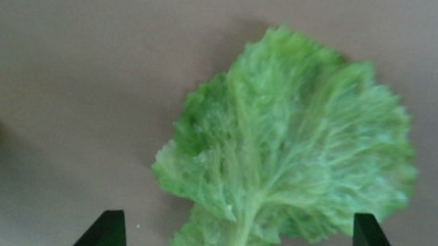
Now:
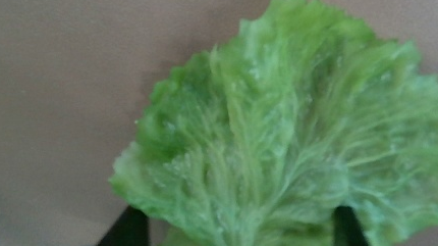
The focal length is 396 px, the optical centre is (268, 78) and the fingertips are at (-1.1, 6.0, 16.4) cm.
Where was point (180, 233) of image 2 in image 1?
[202, 207]
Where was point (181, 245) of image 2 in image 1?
[203, 214]
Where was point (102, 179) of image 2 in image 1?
[147, 165]
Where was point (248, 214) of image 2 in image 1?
[251, 196]
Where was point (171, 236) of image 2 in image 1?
[196, 207]
